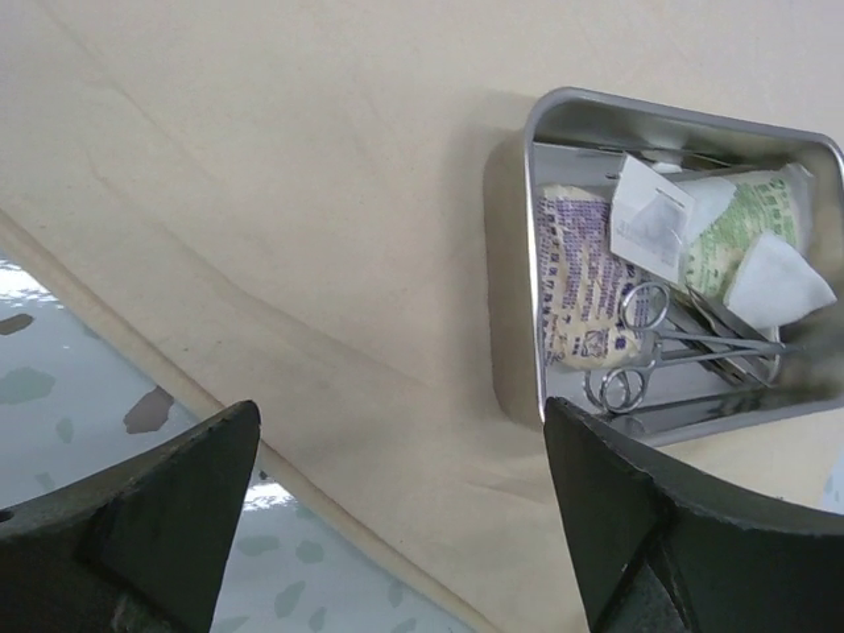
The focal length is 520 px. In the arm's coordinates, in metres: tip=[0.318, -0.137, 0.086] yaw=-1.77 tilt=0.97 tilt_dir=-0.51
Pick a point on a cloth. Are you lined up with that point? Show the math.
Cloth: pixel (241, 183)
Where the gripper would land if lowered straight down: (337, 388)
Gap right in the image: about -0.040 m
Gap up in the image: about 0.082 m
Image right, in the arm's axes = (cos(yaw), sin(yaw)) = (cos(-1.77), sin(-1.77)) = (-0.198, -0.980)
Image up, in the arm's axes = (-sin(yaw), cos(yaw)) = (0.980, -0.198)
Move = gap right * image right + gap up * image up = -0.040 * (-0.198, -0.980) + 0.082 * (0.980, -0.198) = (0.088, 0.023) m
Target = tip + move = (0.318, -0.137) + (0.088, 0.023) = (0.406, -0.114) m
Length of the move = sqrt(0.088^2 + 0.023^2) = 0.091 m
Lined up (within 0.02 m)? 0.091 >= 0.02, so no
